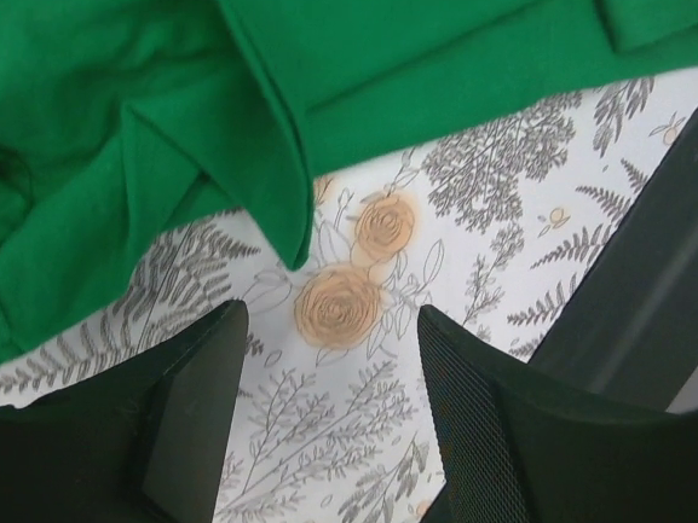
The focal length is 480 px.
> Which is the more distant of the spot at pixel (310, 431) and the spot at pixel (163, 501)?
The spot at pixel (310, 431)
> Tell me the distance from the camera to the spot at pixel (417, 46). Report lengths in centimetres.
16.7 cm
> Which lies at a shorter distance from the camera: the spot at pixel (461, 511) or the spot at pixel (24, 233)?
The spot at pixel (461, 511)
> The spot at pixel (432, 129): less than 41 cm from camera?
Yes
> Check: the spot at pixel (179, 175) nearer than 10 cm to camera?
No
